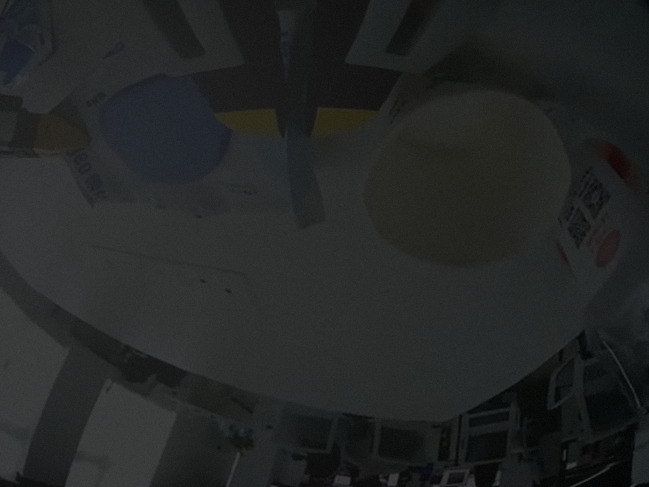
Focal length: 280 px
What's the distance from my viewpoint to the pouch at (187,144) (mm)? 140 millimeters
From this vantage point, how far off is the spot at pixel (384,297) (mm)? 261 millimeters
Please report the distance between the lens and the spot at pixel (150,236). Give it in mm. 270 millimeters
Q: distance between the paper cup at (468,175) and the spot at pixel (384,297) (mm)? 162 millimeters
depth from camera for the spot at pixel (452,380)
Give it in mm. 393 millimeters
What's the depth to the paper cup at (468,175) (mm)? 125 millimeters
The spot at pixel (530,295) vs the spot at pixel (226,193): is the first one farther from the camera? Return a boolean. True
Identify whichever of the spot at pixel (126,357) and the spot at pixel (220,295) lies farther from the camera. The spot at pixel (126,357)
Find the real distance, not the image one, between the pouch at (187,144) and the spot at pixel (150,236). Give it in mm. 183 millimeters
